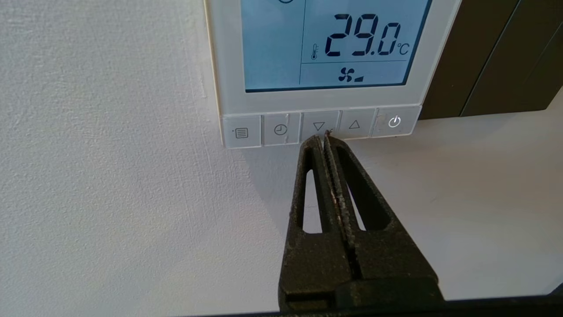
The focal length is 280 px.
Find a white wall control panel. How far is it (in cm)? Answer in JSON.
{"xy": [325, 99], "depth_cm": 11.3}
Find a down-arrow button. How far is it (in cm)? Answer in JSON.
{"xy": [319, 126], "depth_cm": 11.8}
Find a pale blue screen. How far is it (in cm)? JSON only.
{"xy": [272, 44], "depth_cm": 9.6}
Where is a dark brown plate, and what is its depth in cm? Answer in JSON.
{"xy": [492, 57], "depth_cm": 12.2}
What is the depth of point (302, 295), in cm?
6.6
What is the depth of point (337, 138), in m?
0.123
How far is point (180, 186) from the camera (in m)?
0.146
